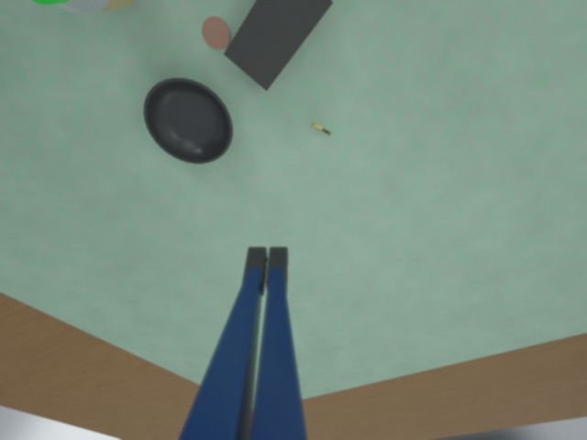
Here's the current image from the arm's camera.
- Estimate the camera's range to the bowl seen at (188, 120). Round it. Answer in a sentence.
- Looking through the camera, the bowl seen at (188, 120) is about 30 cm away.
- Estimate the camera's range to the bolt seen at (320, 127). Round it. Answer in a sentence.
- Looking through the camera, the bolt seen at (320, 127) is about 31 cm away.
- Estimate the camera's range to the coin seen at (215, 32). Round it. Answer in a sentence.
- Looking through the camera, the coin seen at (215, 32) is about 25 cm away.
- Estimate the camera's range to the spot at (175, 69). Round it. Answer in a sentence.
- Looking through the camera, the spot at (175, 69) is about 28 cm away.
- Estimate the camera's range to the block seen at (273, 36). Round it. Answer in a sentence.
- Looking through the camera, the block seen at (273, 36) is about 23 cm away.
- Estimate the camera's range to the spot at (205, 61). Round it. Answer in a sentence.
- Looking through the camera, the spot at (205, 61) is about 27 cm away.
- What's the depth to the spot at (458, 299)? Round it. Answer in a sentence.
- The spot at (458, 299) has a depth from the camera of 50 cm.
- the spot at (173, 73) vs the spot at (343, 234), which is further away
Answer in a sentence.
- Measured from the camera, the farther of the spot at (173, 73) and the spot at (343, 234) is the spot at (343, 234).
